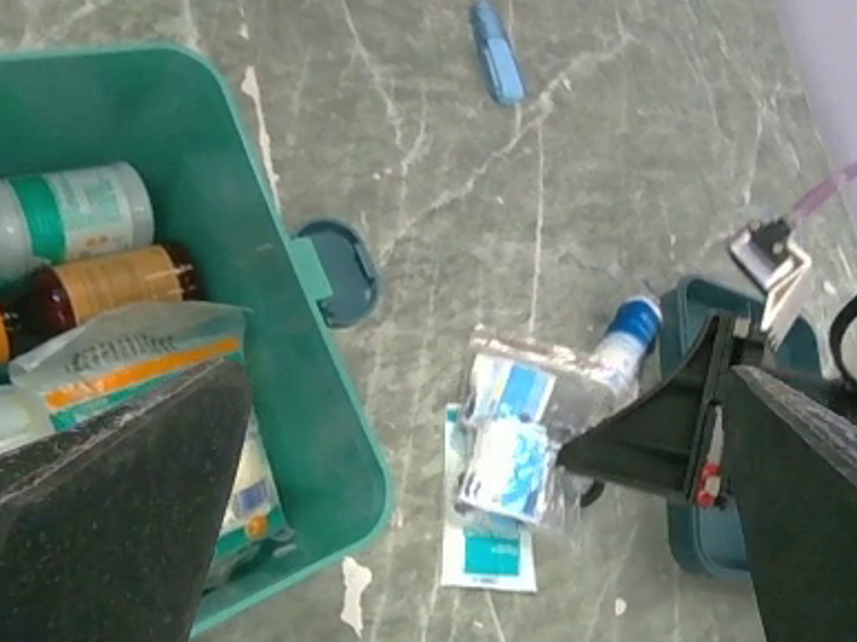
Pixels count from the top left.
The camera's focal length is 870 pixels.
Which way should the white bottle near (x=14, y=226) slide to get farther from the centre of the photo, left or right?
left
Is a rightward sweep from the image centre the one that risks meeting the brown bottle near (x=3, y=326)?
no
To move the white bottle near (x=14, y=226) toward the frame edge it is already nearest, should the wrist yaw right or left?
right
